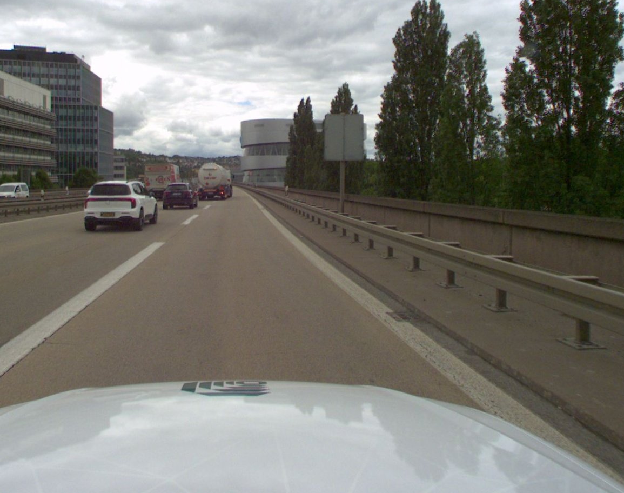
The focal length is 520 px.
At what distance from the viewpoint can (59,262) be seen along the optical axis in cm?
955

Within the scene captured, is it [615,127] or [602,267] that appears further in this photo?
[615,127]

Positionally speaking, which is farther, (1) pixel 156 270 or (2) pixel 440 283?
(1) pixel 156 270

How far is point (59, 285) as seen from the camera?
24.4 feet

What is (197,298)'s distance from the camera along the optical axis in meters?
6.92

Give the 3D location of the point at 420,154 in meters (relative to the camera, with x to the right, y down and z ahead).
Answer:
(8.36, -7.47, 44.09)

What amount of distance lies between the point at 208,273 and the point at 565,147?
2349 cm

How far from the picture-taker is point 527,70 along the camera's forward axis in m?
27.1

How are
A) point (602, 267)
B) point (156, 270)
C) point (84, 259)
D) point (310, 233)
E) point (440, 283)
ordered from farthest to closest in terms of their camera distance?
point (310, 233) > point (84, 259) > point (156, 270) > point (440, 283) > point (602, 267)

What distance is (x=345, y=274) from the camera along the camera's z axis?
9072 millimetres

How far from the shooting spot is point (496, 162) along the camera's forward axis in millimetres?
37410

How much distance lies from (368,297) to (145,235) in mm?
9341

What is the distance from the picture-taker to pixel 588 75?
1029 inches

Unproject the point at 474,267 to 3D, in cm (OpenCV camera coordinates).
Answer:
(172, 20, 631)

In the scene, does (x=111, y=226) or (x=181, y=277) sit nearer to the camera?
(x=181, y=277)

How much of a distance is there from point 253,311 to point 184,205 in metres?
24.4

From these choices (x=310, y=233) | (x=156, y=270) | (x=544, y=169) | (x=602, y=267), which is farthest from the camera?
(x=544, y=169)

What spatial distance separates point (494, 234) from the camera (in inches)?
343

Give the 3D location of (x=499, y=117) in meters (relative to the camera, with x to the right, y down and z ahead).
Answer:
(11.80, -8.45, 36.13)

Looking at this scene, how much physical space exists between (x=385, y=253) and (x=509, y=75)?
1994 centimetres

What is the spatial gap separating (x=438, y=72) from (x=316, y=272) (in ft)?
129

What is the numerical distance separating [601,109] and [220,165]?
2926 centimetres

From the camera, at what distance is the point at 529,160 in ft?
87.6
